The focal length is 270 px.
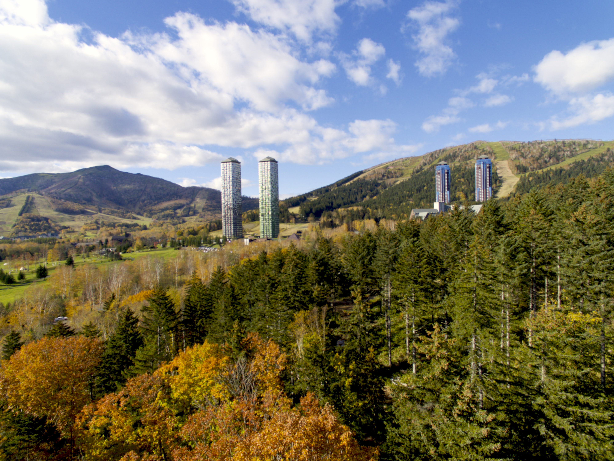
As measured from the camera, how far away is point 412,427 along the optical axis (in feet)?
53.4

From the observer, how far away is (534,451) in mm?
15331

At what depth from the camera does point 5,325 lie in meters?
52.2

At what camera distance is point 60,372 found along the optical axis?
27699 millimetres

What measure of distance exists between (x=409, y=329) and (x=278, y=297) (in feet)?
56.4

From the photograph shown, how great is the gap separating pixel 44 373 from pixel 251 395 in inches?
901

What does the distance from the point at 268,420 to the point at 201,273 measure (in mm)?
67103

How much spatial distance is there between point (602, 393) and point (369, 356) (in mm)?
13958

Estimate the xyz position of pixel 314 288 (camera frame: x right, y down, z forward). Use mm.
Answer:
(1092, 8750, 40573)

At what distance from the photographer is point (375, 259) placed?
1894 inches

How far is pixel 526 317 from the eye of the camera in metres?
26.1

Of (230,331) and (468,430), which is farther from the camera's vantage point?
(230,331)

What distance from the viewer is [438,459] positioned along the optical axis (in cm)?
1479

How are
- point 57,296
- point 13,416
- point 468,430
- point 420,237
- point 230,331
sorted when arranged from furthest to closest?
point 57,296 → point 420,237 → point 230,331 → point 13,416 → point 468,430

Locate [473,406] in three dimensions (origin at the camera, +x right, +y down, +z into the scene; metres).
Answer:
(9.25, 9.82, 15.07)

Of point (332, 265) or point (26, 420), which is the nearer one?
point (26, 420)

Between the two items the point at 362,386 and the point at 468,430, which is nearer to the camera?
the point at 468,430

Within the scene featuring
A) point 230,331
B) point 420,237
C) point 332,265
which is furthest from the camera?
point 420,237

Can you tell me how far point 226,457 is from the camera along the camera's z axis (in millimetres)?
11682

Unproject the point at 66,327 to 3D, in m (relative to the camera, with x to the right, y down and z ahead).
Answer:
(-35.77, 14.56, 40.49)

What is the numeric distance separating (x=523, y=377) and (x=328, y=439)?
13844 mm

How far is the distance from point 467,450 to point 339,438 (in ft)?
22.0

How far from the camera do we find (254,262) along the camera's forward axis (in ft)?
181
